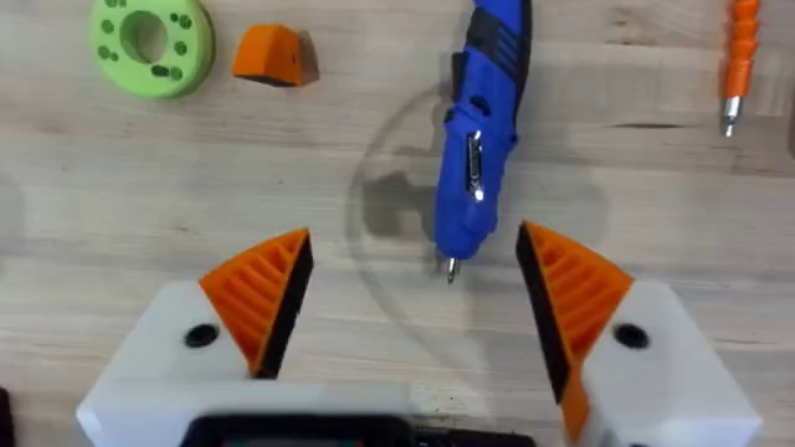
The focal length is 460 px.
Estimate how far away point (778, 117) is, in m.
0.343
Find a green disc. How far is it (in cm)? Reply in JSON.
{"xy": [162, 78], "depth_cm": 34.6}
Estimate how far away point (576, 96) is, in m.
0.349
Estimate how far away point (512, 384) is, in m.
0.400
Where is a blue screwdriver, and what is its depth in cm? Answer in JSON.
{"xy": [492, 61], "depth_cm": 31.3}
